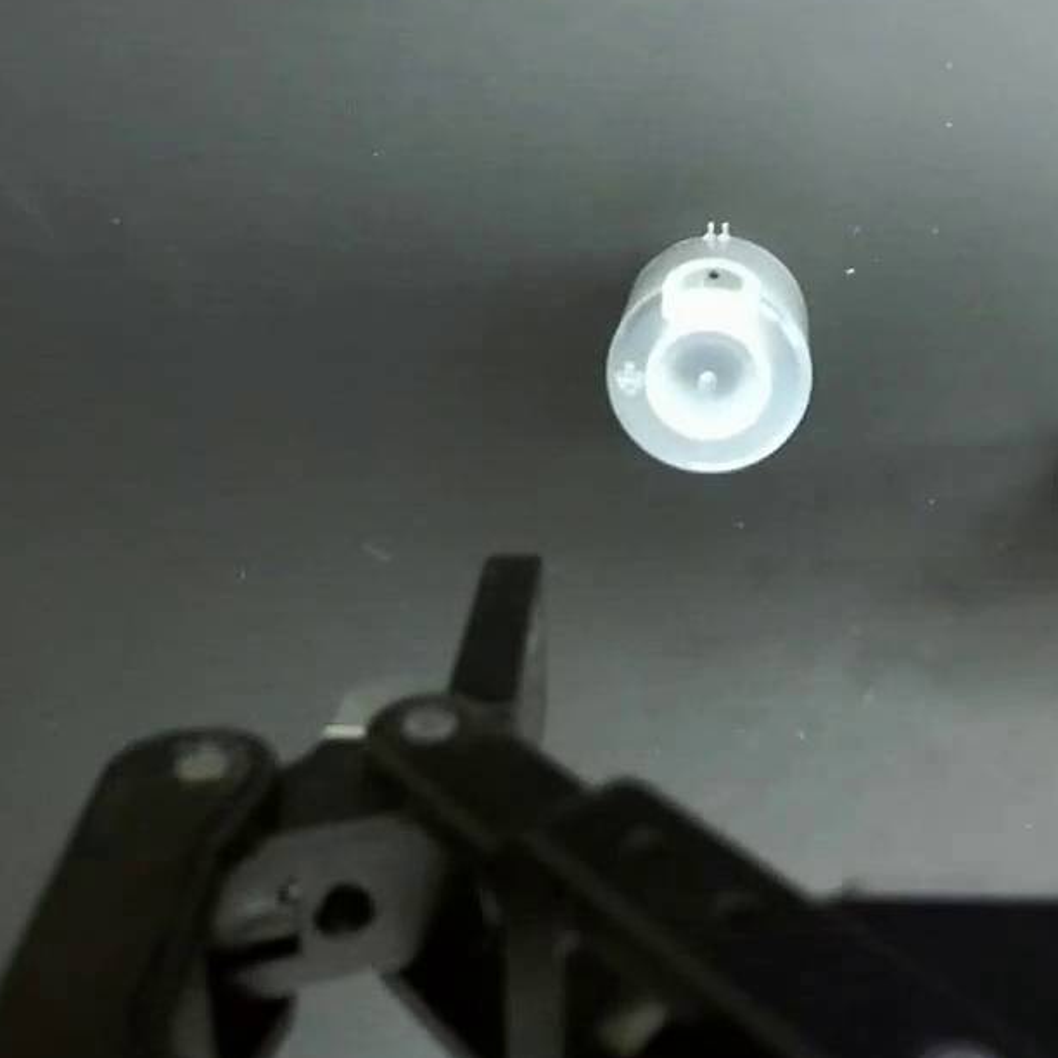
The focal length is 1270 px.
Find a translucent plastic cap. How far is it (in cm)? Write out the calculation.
Location: (713, 327)
Edges: (623, 318), (807, 391)
Span in pixels = √((807 − 623)² + (391 − 318)²) = 198 px
True span ≈ 5.7 cm
Distance = focal length × true span ÷ span in pixels = 1270 × 5.7 ÷ 198 = 36.6 cm
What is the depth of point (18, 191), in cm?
41.3
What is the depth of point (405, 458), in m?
0.441
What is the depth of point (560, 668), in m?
0.470
